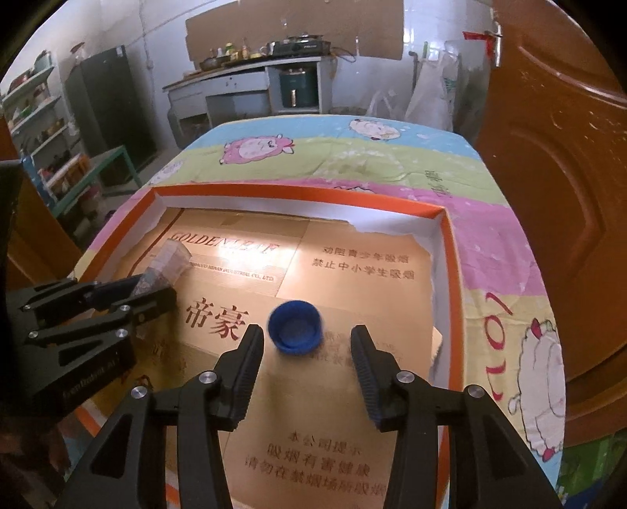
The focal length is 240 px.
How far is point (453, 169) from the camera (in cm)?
26.8
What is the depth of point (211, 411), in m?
0.065
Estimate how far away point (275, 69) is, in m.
1.123
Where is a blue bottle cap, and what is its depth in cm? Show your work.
Position in the image: (296, 327)
Edges: (292, 300), (297, 356)
Size in pixels = sqrt((297 - 292)^2 + (356 - 300)^2) = 56 px
Actual size ≈ 3.1 cm
Depth = focal length * actual size / size in pixels = 240 * 3.1 / 56 = 13.3 cm
